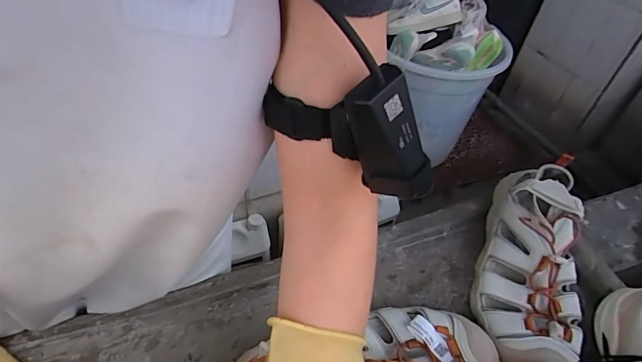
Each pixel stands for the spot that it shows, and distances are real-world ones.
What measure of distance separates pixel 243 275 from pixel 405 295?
212 mm

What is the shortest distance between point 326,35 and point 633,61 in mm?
1409

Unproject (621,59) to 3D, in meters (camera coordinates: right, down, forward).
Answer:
(0.893, -0.363, 1.302)

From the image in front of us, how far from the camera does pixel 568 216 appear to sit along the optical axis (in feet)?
1.768

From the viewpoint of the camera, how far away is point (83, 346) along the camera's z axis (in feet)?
1.504

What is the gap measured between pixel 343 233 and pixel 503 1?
1605 millimetres

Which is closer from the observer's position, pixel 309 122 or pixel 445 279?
pixel 309 122

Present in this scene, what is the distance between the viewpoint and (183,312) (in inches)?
19.22

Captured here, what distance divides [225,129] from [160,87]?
53mm

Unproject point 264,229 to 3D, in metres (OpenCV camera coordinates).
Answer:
(-0.169, 0.141, 1.183)

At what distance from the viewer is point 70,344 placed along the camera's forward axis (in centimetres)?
45.7

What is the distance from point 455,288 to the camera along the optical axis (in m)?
0.553

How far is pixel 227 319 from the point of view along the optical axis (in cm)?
50.0

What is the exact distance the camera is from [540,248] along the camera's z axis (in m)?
0.500

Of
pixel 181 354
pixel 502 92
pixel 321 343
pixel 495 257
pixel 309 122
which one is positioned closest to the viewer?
pixel 309 122

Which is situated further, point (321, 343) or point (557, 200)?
point (557, 200)

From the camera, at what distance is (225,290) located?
506 mm

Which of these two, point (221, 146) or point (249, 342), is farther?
point (249, 342)

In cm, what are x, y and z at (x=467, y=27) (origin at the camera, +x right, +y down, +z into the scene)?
(47.2, -49.8, 137.8)

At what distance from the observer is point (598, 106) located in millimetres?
1413

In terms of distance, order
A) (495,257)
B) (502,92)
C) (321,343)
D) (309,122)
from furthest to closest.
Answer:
(502,92) → (495,257) → (321,343) → (309,122)

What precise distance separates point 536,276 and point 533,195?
0.100 metres

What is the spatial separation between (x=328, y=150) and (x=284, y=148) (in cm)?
3.8
